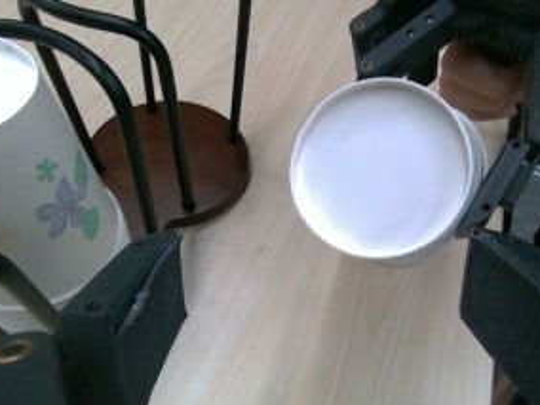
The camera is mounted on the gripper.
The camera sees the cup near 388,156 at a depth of 12.4 cm.
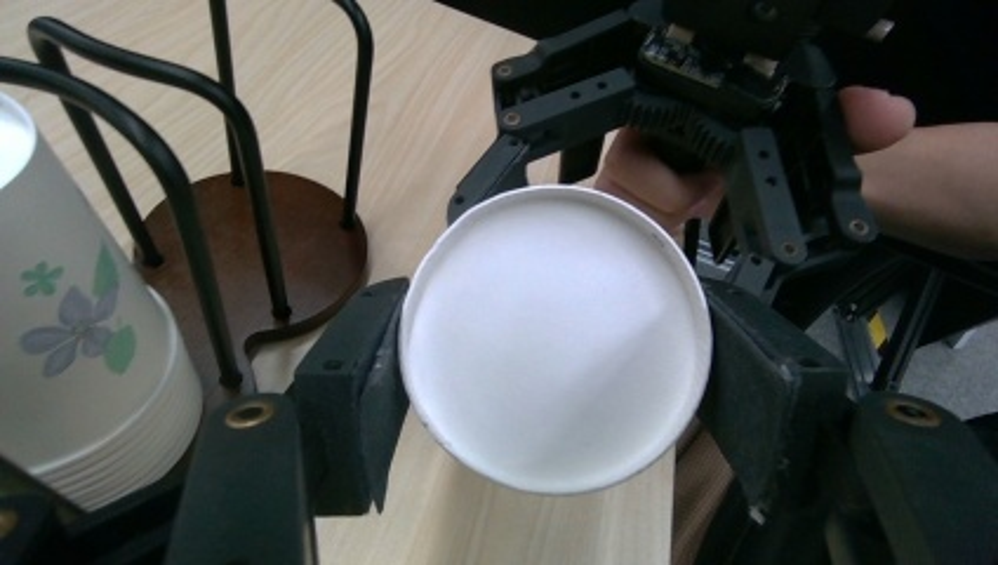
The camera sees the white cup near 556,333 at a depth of 8.5 cm.
